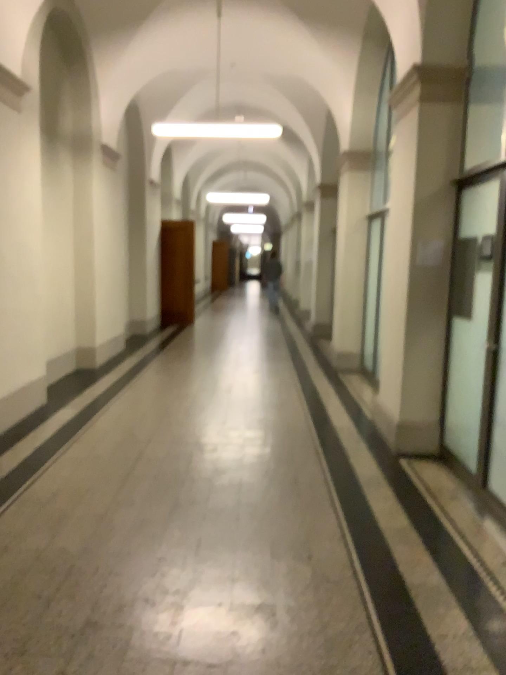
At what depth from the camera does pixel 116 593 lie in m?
2.63

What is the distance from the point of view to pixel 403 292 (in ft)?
15.6

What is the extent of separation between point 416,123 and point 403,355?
184 centimetres

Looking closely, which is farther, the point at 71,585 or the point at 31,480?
the point at 31,480

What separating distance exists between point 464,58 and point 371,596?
3883 millimetres

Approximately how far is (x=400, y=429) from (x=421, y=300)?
107cm

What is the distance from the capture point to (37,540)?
3072mm

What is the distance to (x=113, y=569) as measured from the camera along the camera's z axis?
9.23 feet

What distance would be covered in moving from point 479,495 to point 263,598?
6.11ft

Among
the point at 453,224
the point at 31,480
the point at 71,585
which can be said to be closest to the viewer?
the point at 71,585

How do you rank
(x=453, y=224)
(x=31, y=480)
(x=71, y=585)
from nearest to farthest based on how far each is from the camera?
(x=71, y=585) → (x=31, y=480) → (x=453, y=224)

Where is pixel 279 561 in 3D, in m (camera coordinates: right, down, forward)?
(0.13, 1.16, 2.93)

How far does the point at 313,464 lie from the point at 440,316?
61.1 inches

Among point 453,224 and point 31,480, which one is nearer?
point 31,480

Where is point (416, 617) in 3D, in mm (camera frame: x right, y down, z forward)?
(709, 1228, 2496)

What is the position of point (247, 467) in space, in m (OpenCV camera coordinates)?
(-0.05, 0.97, 4.22)

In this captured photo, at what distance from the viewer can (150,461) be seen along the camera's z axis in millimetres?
4262

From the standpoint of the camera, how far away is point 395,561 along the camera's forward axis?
2951 millimetres

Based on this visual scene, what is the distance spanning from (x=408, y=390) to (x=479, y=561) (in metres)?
1.85

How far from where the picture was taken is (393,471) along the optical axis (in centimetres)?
422

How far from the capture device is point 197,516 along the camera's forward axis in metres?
3.39

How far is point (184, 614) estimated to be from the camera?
2.49m
